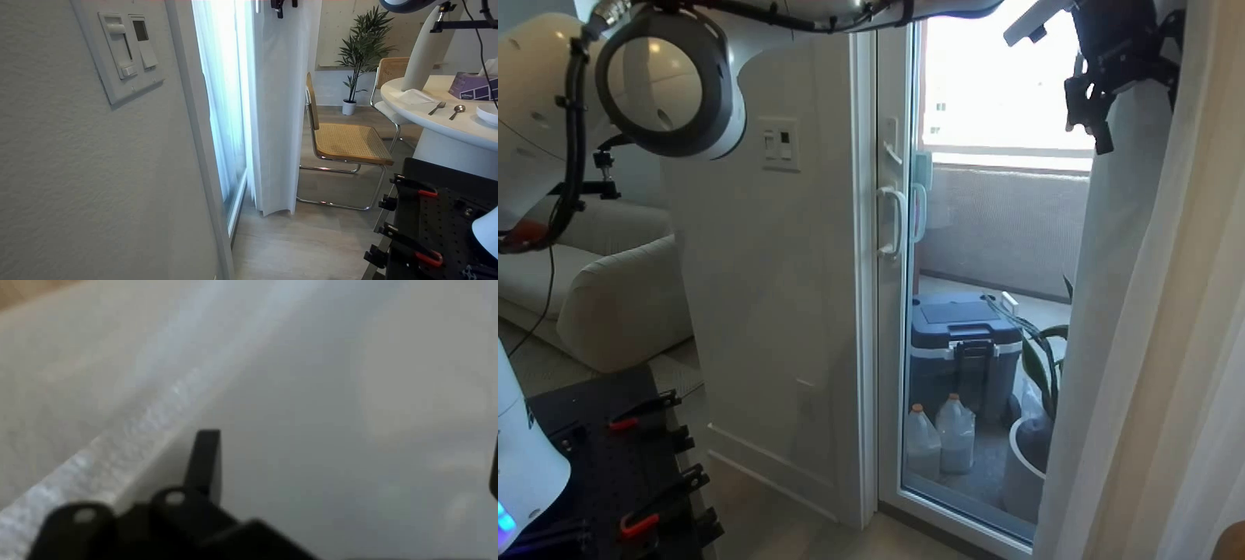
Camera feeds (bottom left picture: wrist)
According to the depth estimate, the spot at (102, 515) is 11.0 cm from the camera.
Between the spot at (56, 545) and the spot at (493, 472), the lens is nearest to the spot at (56, 545).
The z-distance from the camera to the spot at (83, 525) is 10.6 cm.
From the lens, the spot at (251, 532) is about 9.7 cm away.
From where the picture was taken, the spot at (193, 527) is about 10.6 cm away.
